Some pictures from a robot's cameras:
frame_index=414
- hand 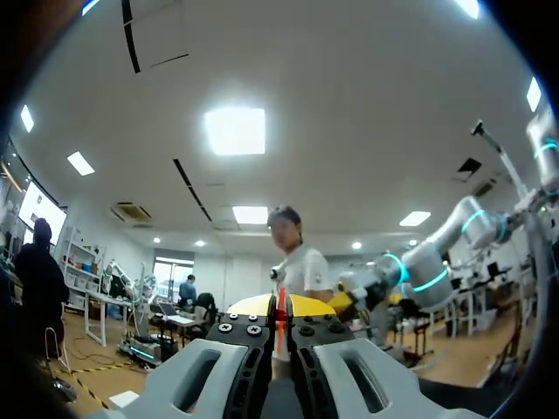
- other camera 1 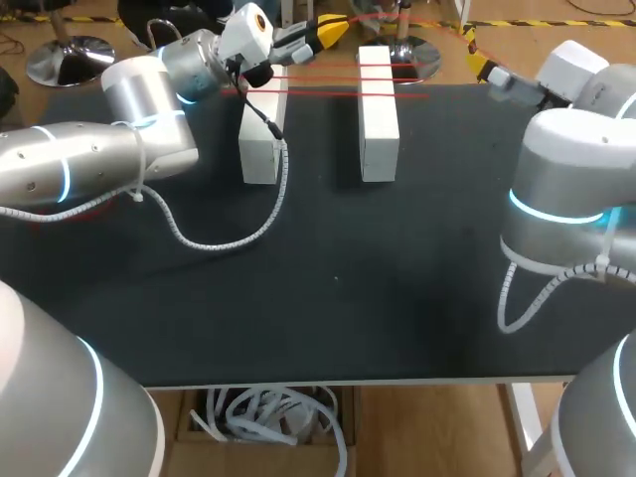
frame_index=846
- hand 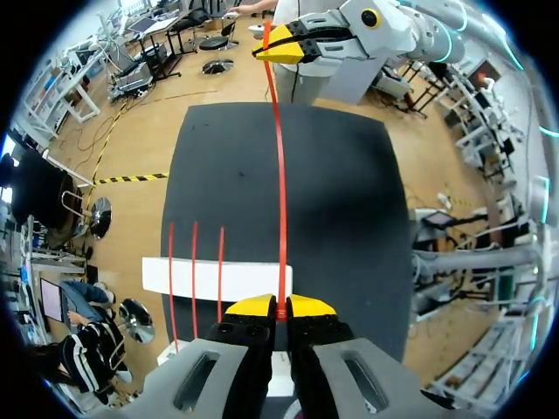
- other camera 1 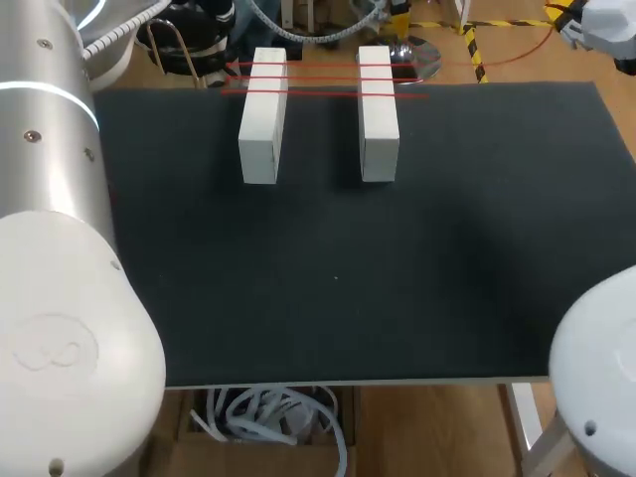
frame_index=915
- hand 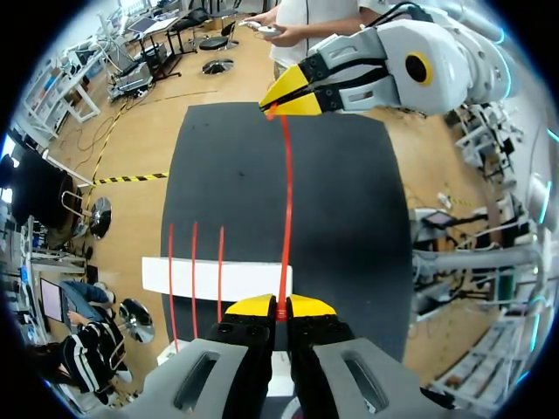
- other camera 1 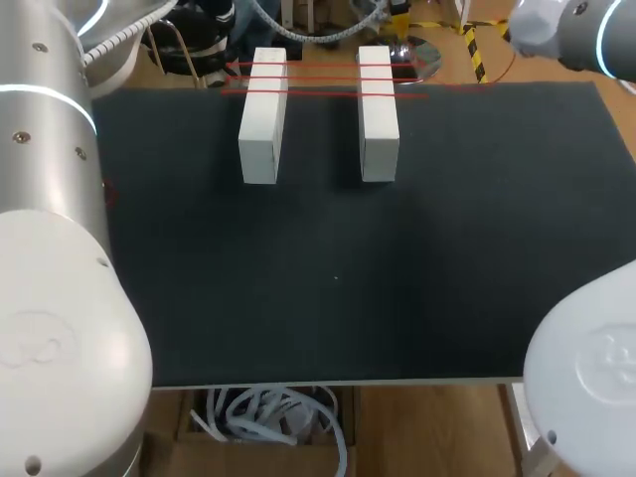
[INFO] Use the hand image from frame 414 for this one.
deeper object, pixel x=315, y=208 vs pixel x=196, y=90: Pixel x=315, y=208
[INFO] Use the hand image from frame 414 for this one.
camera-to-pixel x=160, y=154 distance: 1.88 m
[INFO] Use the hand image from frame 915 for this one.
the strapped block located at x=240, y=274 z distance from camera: 0.29 m
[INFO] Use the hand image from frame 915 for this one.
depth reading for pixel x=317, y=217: 0.44 m
